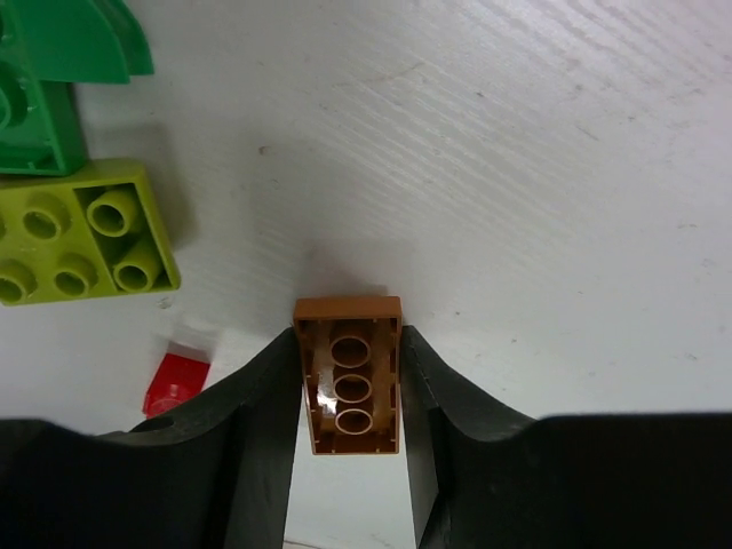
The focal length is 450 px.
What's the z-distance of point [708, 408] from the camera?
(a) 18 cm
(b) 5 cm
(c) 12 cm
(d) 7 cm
(a)
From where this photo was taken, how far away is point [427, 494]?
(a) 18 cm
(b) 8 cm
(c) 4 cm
(b)
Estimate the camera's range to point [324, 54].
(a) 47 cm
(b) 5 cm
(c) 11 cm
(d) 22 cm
(c)
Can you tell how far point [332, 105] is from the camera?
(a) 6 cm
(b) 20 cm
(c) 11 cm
(c)
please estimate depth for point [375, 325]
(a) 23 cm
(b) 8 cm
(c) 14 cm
(c)
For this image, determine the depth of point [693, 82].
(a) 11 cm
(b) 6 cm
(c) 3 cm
(a)
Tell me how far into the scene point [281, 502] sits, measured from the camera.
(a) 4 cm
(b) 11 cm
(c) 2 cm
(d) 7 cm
(b)
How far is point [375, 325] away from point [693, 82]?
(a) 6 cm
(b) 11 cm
(b)
